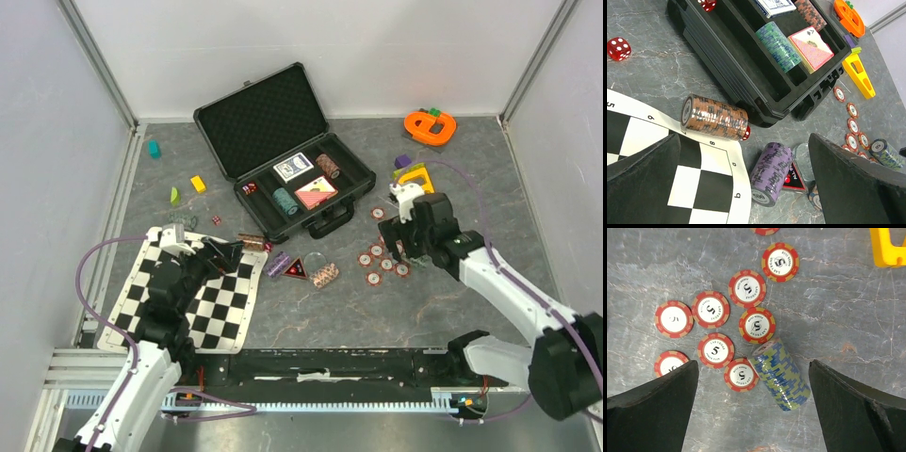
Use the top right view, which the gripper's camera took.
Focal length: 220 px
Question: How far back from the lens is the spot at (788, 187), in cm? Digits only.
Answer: 30.1

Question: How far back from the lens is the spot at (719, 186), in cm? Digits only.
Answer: 22.5

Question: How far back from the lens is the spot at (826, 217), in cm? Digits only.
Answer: 11.9

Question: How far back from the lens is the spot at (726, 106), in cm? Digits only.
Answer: 24.7

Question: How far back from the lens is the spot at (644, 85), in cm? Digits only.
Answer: 23.7

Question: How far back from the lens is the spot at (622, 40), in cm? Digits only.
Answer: 22.2

